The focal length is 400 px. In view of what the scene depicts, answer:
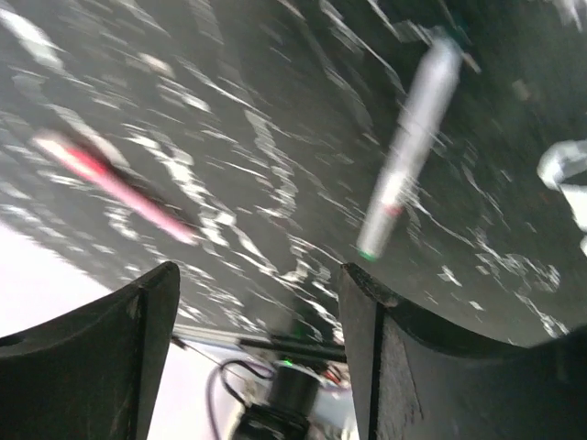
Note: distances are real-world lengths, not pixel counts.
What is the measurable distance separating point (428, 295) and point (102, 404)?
214 millimetres

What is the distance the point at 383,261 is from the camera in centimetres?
23.9

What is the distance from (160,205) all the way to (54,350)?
0.734ft

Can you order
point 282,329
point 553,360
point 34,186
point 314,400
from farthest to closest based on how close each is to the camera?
point 314,400
point 282,329
point 34,186
point 553,360

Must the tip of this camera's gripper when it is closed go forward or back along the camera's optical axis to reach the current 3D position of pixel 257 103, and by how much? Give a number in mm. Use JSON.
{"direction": "forward", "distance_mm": 20}

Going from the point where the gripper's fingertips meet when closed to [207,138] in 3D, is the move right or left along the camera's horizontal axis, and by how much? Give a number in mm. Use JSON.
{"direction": "left", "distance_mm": 30}

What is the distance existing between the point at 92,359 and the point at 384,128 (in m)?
0.127

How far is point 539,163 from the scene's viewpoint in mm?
146

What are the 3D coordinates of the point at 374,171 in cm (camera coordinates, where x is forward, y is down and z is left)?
(17.9, -2.1, -3.6)

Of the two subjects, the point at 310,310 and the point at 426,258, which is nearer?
the point at 426,258

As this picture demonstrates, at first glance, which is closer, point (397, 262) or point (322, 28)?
point (322, 28)

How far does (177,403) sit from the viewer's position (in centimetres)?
70.2

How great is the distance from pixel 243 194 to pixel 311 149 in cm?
6.5

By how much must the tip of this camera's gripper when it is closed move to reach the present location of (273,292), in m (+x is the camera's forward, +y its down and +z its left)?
(0.195, 0.044, 0.003)

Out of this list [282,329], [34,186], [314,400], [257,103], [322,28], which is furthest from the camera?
[314,400]

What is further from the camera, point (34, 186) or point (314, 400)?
point (314, 400)

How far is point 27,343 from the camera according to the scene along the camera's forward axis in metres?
0.071

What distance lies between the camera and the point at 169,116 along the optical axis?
0.646ft

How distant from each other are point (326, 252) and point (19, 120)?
21.8 centimetres

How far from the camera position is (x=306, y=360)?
18.61 inches

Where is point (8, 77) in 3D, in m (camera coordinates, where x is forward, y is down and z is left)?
(0.216, -0.080, 0.160)

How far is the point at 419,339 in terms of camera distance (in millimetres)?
75

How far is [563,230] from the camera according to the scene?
0.169 m

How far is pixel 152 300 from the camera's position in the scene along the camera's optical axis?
0.115 m

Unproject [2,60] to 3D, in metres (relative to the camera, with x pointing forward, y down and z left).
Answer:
(0.206, -0.085, 0.156)

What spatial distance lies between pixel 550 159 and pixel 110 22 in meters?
0.177

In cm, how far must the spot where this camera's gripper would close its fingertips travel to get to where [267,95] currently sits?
7.2
